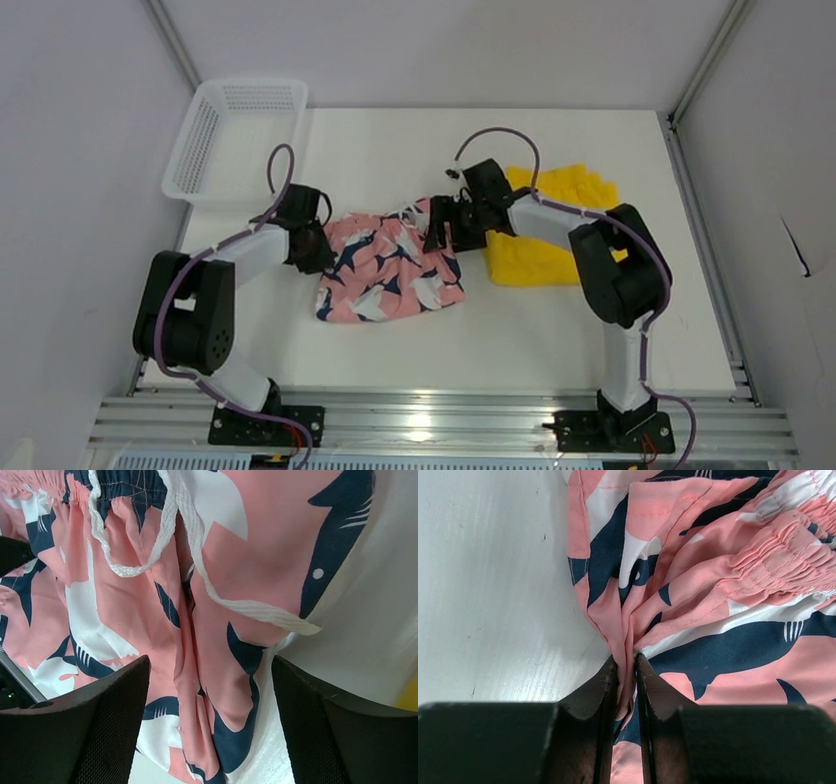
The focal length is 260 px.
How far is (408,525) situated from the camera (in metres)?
0.103

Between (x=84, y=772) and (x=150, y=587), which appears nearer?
(x=84, y=772)

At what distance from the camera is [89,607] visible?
0.144m

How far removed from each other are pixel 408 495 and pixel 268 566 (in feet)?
0.207

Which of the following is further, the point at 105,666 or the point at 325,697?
the point at 105,666

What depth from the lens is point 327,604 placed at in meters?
0.124

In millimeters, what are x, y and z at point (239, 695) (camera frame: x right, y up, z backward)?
(16, -37, -130)

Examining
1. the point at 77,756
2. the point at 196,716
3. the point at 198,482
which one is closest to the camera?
the point at 77,756

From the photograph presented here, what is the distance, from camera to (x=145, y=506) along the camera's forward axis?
125 mm

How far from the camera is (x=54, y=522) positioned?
157 millimetres

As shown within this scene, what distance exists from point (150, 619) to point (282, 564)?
0.080 m

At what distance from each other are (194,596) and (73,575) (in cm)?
7.6

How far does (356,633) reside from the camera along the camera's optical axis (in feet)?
0.407

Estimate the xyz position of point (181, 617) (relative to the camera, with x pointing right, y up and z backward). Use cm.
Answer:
(-1.6, 0.5, -14.1)

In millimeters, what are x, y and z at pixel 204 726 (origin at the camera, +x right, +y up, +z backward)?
(-3, -63, -154)

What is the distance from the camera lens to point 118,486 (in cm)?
12.1

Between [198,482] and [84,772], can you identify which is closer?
[84,772]

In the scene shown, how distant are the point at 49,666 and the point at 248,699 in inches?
7.81

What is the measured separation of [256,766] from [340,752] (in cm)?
12.3

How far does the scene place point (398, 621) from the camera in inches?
4.51

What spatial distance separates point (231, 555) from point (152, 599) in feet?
0.184

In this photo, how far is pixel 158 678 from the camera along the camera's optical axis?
0.165 meters

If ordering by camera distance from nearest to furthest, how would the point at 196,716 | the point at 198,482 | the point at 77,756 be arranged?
1. the point at 77,756
2. the point at 198,482
3. the point at 196,716
